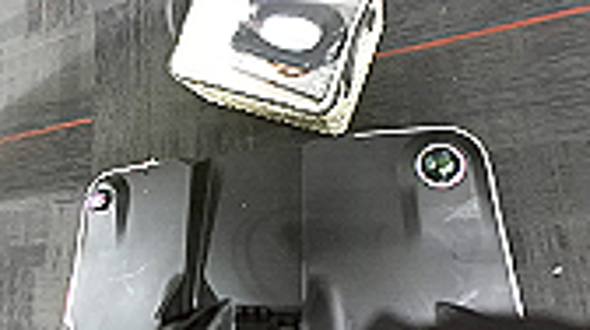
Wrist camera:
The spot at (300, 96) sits seven hundred four millimetres from the camera.
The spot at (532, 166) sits five hundred seventy-one millimetres from the camera.
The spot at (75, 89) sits nine hundred eighty-three millimetres from the camera.
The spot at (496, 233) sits three hundred forty-nine millimetres from the camera.
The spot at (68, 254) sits nine hundred nine millimetres from the camera.
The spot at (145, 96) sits eight hundred eighty-five millimetres from the camera.
